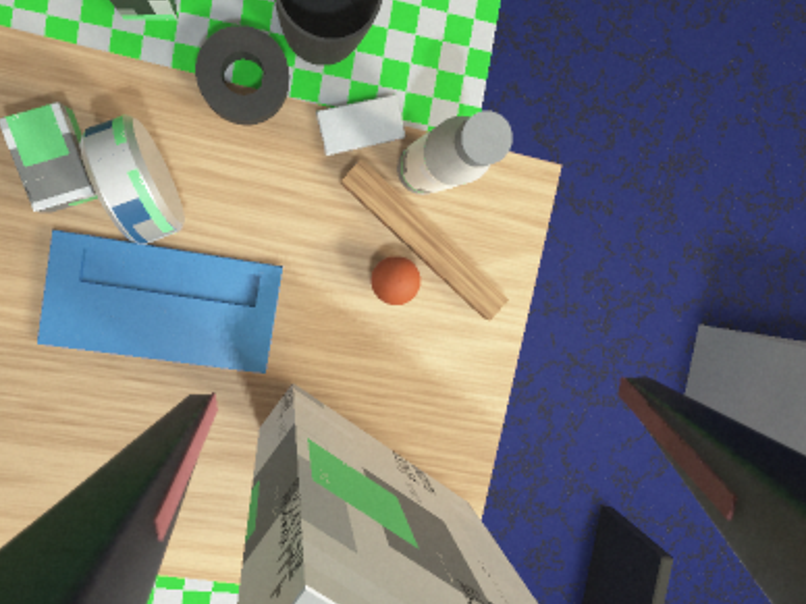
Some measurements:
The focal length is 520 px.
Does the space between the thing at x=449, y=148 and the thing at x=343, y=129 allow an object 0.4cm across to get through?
yep
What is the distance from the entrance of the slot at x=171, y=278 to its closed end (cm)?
0.6
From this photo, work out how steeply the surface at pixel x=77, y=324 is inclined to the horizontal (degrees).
0
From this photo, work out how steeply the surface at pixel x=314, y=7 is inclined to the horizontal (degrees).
0
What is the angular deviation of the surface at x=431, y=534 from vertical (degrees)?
0
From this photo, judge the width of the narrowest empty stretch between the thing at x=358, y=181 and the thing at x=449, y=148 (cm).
1.1
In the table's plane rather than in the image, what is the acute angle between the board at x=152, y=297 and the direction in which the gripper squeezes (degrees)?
12
